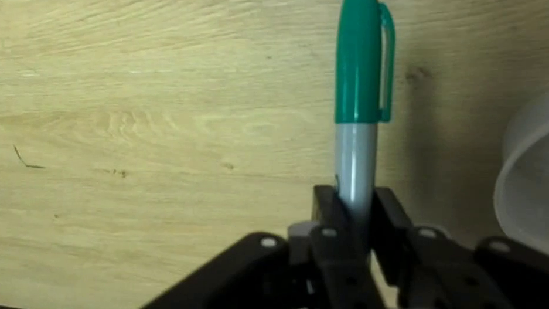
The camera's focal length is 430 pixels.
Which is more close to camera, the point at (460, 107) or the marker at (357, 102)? The marker at (357, 102).
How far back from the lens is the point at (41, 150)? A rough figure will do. 0.46 metres.
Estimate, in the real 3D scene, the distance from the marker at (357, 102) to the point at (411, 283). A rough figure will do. 0.07 metres.
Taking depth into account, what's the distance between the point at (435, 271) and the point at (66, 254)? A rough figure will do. 0.54 metres.
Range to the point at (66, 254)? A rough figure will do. 0.54 metres.
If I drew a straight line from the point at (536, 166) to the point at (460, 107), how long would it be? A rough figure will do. 0.07 metres.
